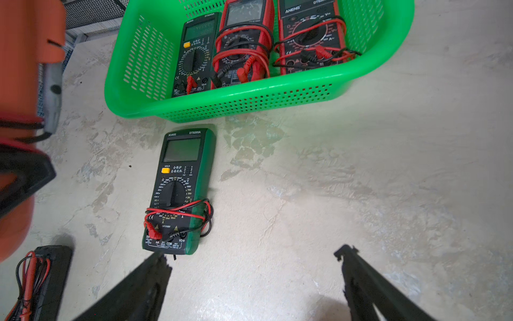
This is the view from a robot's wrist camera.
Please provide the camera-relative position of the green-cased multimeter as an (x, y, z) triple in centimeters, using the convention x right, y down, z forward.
-10.2, 0.0, 27.5
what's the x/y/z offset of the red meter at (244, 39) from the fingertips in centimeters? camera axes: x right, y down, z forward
-1.3, -21.5, 16.9
